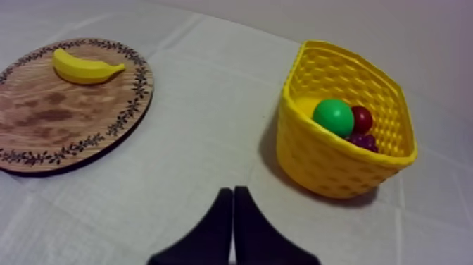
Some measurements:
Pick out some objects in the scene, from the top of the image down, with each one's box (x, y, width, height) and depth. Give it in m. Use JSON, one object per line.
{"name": "round wooden board", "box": [0, 39, 153, 134], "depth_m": 0.301}
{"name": "yellow basket", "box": [277, 41, 140, 157], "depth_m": 0.273}
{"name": "yellow toy banana", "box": [53, 49, 72, 36], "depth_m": 0.347}
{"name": "green ball", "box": [313, 99, 41, 38], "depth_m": 0.367}
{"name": "red ball", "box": [351, 106, 22, 28], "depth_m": 0.397}
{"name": "purple toy grapes", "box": [346, 134, 33, 19], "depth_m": 0.349}

